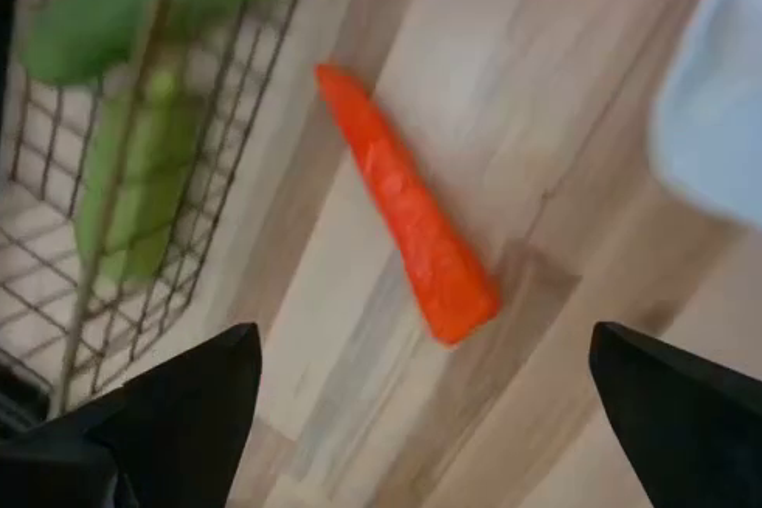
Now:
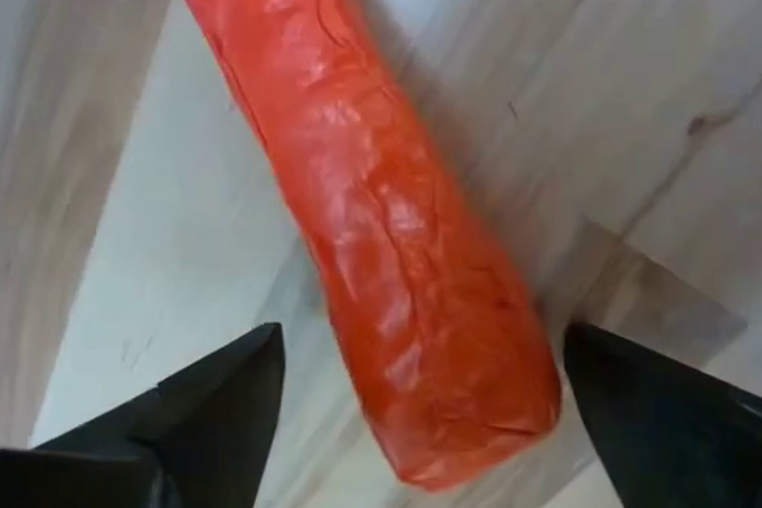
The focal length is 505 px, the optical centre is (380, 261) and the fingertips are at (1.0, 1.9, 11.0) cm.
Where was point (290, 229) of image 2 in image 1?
[387, 252]
